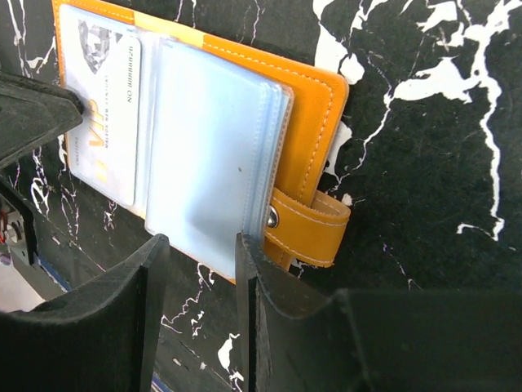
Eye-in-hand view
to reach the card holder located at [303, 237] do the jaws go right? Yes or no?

yes

